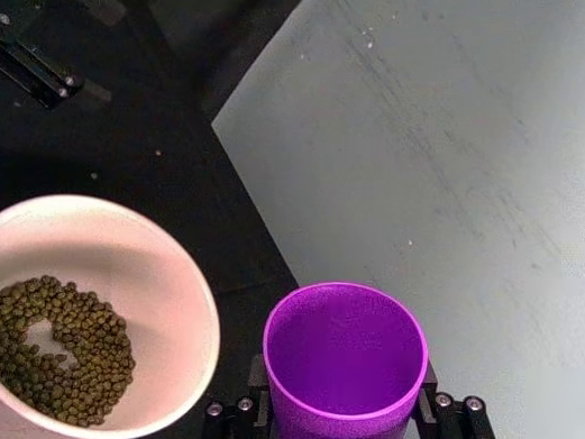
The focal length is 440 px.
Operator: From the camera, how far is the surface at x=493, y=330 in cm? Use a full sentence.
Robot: In this image, the depth of the surface at x=493, y=330 is roughly 66.6 cm.
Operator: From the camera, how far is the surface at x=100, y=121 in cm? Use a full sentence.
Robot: In this image, the depth of the surface at x=100, y=121 is roughly 43.5 cm.
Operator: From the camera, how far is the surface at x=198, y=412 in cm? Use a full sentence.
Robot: In this image, the depth of the surface at x=198, y=412 is roughly 33.3 cm.
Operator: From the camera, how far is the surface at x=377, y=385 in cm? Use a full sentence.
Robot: In this image, the depth of the surface at x=377, y=385 is roughly 16.2 cm.
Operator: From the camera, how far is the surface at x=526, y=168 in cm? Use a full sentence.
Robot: In this image, the depth of the surface at x=526, y=168 is roughly 63.7 cm.
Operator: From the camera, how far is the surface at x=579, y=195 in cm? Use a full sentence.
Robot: In this image, the depth of the surface at x=579, y=195 is roughly 59.9 cm.
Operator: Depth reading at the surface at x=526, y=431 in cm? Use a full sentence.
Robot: The camera is separated from the surface at x=526, y=431 by 64.3 cm.
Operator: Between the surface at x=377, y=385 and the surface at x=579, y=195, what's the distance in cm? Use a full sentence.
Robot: The distance separating the surface at x=377, y=385 and the surface at x=579, y=195 is roughly 58.1 cm.
